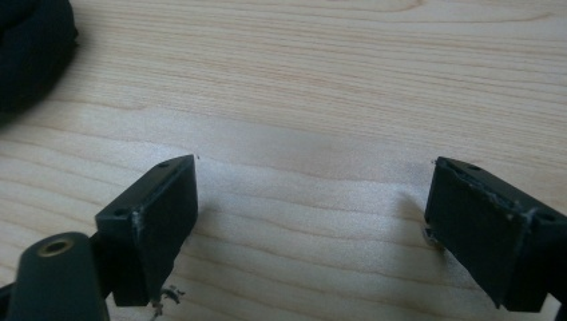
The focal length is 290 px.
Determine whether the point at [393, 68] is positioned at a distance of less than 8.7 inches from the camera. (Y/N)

Y

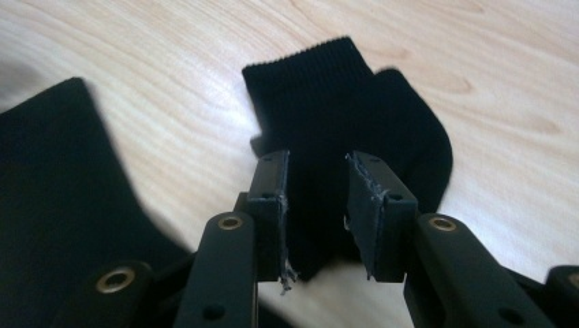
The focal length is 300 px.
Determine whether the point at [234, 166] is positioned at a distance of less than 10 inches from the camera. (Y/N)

Y

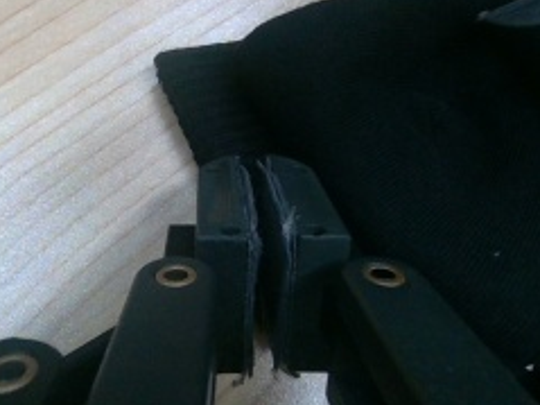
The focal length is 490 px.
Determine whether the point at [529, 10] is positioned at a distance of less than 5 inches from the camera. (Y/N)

Y

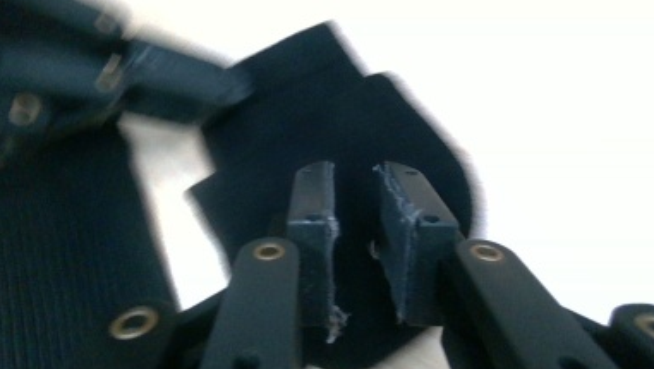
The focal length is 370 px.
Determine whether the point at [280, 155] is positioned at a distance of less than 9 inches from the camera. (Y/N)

Y

